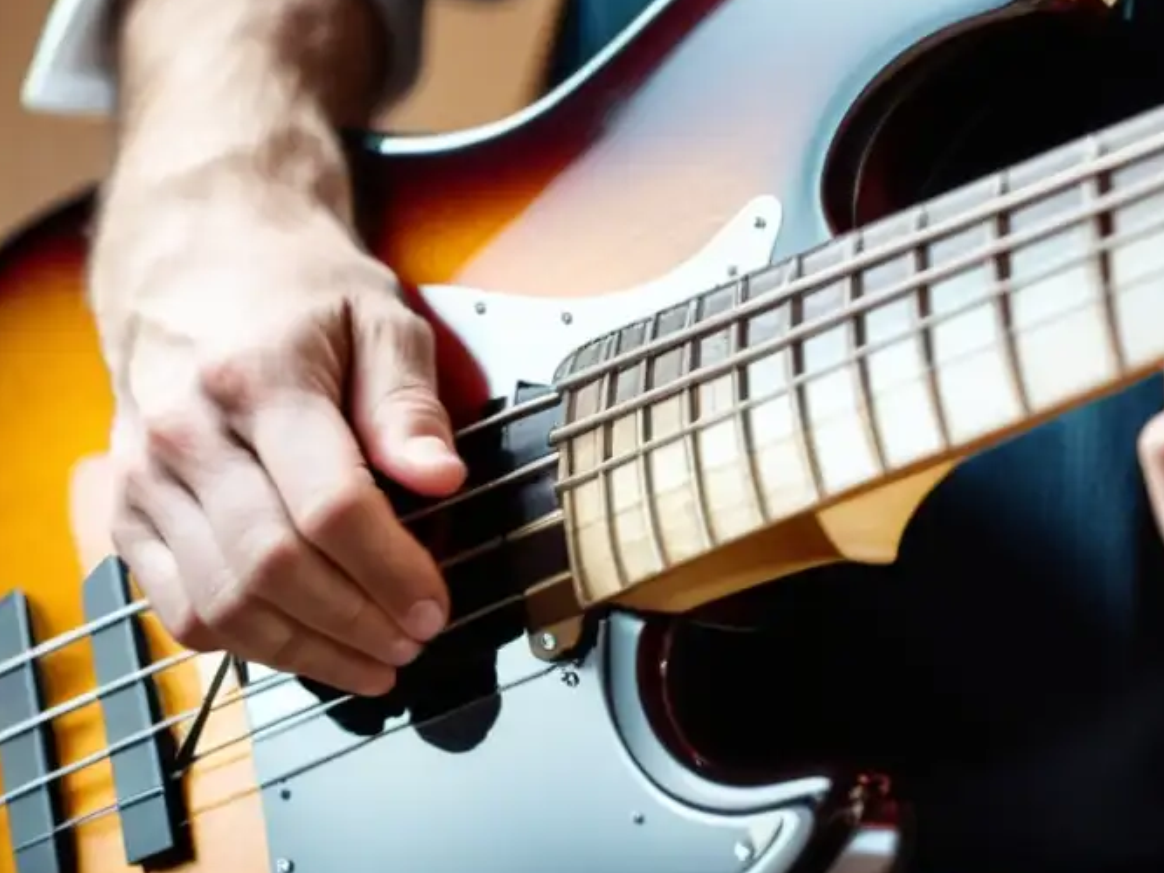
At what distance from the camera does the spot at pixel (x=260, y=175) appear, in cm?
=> 73.9
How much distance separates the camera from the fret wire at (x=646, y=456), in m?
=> 0.630
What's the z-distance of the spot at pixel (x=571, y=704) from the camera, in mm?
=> 649
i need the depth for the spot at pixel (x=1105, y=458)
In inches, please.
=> 27.2
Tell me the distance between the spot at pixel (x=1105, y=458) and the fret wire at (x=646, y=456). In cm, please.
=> 13.9
